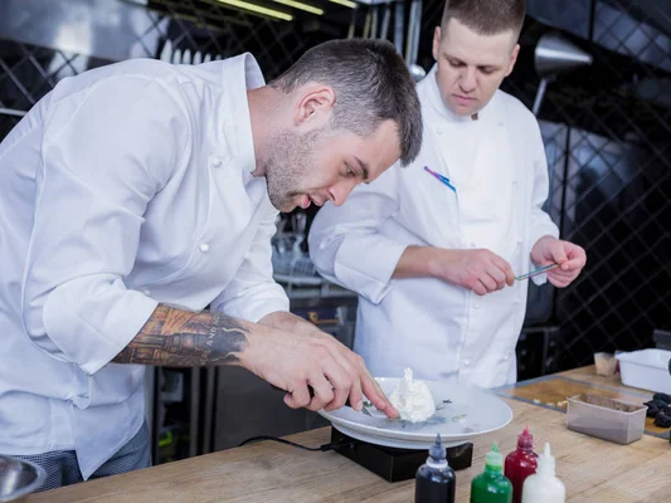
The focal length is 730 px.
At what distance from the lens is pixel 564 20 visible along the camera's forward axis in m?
3.78

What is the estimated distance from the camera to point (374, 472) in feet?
4.03

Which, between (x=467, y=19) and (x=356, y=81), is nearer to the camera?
(x=356, y=81)

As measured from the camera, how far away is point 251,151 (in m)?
1.32

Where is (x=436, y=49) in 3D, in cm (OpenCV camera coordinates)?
(28, -56, 205)

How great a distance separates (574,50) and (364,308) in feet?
7.05

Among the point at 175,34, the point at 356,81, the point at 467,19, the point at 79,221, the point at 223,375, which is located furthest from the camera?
the point at 175,34

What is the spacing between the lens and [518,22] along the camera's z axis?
193 centimetres

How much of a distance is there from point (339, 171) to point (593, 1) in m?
2.98

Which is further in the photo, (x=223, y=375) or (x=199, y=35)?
(x=199, y=35)

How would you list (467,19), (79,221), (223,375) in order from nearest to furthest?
1. (79,221)
2. (467,19)
3. (223,375)

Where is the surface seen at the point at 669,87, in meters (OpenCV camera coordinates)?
(1.58, -0.78, 3.47)

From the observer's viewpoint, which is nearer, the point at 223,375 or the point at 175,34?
the point at 223,375

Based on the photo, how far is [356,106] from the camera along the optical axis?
4.11 ft

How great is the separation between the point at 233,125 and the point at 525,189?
1.18 m

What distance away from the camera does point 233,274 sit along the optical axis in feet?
4.72

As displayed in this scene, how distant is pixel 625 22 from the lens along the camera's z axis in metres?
3.63

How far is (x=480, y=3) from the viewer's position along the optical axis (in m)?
1.87

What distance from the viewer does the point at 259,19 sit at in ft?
11.5

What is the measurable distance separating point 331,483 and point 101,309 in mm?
458

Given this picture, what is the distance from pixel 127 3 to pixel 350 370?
8.23 feet

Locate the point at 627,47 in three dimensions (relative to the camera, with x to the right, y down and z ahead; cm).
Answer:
(144, -101, 360)

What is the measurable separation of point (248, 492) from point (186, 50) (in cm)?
238
